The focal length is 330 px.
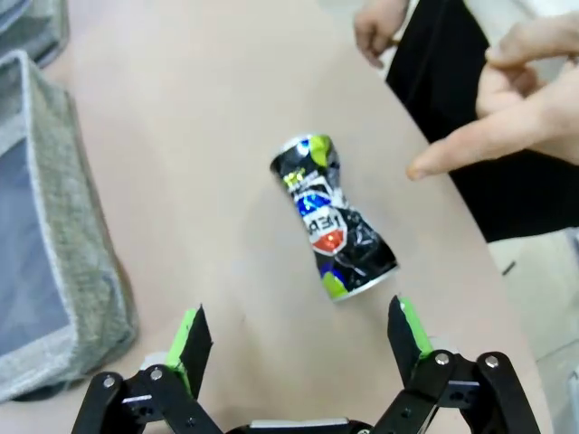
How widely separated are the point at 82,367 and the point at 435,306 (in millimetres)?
266

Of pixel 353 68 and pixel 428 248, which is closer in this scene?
pixel 428 248

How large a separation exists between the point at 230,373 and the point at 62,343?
141 millimetres

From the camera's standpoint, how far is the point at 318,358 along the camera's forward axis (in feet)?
0.748

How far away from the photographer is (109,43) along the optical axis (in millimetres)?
301

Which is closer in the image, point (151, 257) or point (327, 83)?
point (151, 257)

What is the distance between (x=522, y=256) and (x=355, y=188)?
4.237 feet

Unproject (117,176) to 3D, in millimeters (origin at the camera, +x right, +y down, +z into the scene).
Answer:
(-147, -41, 261)

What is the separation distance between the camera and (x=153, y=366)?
0.095 m

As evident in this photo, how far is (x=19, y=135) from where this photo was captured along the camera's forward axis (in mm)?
262

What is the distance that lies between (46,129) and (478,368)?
30.1 cm

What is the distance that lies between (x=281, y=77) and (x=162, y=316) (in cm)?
23.0

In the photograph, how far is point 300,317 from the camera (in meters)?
0.235

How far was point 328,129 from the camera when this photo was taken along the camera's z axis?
0.273 metres

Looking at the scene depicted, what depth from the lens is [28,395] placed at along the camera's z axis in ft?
0.667

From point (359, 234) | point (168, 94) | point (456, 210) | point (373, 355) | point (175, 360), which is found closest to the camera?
point (175, 360)

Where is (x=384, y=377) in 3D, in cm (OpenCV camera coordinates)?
(7.4, 11.5, 22.4)

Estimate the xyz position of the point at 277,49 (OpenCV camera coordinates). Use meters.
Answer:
(-0.009, -0.171, 0.295)

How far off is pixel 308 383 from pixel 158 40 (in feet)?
1.172

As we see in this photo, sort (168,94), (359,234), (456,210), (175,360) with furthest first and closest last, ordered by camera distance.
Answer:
(168,94)
(456,210)
(359,234)
(175,360)

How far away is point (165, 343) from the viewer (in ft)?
0.750

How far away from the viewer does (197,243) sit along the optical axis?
0.248 m
